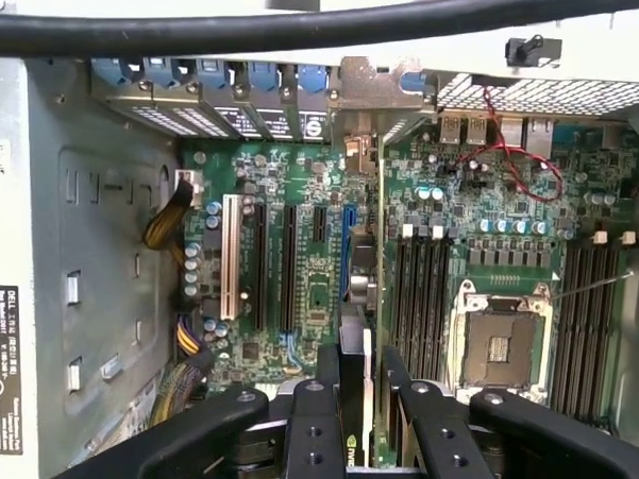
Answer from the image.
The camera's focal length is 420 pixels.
Which has the lower depth value, the spot at [34, 242] or the spot at [144, 319]? The spot at [34, 242]
How far from the camera would you say the spot at [5, 84] is? No need to be exact. 14 centimetres
What distance is the spot at [172, 285] from the camera at? No need to be exact. 30 centimetres
I need to know: is the spot at [460, 322] over 20 centimetres from the camera? Yes
Is it the spot at [628, 35] or the spot at [120, 286] that's closer to the camera? The spot at [628, 35]
I want to know how far the spot at [144, 319] is from the spot at [460, 322]. No need to be exact. 21 centimetres
